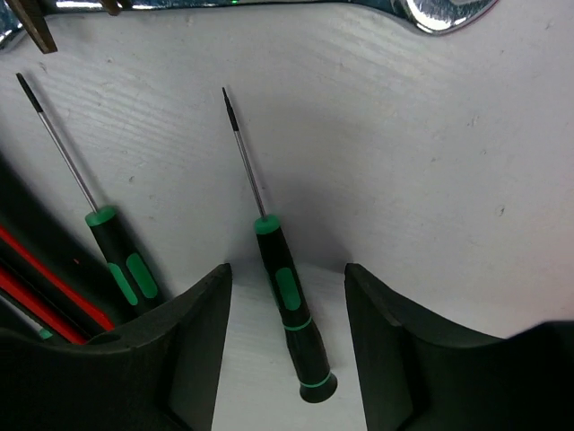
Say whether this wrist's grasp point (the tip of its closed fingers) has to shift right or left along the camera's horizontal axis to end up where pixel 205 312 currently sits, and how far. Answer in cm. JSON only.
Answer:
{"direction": "left", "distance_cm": 2.4}

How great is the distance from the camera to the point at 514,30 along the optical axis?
112 mm

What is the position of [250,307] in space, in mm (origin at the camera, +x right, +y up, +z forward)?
(-18, -41, 161)

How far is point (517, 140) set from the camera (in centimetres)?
12.9

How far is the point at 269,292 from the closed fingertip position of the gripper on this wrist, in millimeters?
15

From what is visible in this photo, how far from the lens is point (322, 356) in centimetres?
16.5

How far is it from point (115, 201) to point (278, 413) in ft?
0.478

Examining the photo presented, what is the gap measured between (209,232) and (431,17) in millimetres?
107

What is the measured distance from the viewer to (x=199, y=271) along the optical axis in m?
0.150

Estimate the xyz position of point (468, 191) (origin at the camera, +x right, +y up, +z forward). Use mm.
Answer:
(70, 10, 138)

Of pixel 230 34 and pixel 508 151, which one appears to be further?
pixel 508 151

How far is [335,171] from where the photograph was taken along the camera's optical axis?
132 millimetres

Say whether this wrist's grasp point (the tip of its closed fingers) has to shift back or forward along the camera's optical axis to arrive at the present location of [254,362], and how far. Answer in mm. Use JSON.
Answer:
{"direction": "forward", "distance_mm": 29}

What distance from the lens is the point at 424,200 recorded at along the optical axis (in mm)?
139

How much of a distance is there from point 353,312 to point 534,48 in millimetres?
108

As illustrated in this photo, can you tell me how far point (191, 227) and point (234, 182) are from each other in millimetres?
26

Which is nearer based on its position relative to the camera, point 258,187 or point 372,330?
point 372,330

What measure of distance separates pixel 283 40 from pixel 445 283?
12.1 cm

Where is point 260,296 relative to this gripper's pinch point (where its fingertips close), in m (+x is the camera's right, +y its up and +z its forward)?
(-0.012, -0.012, 0.009)

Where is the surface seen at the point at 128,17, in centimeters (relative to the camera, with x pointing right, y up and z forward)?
(-4.9, 6.1, 10.6)

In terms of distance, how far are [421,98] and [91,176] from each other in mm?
121

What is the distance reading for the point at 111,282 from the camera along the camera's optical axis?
0.471 feet

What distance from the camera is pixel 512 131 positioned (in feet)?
0.417

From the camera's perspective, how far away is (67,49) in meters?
0.109
